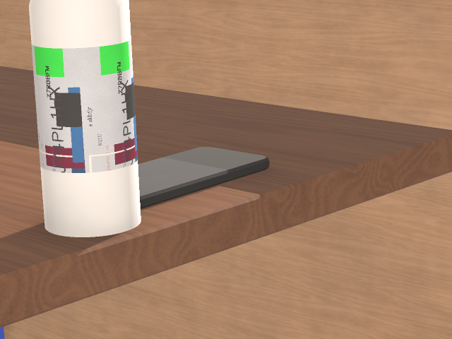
What is the depth value of the phone @ (x=193, y=172)? In inches, please. Leave out the unit.
35.7

What is the depth value of the surface at (x=46, y=53)? In inches, please. Leave out the unit.
30.4

What is the depth value of the surface at (x=69, y=198)? In inches, please. Leave out the unit.
31.1

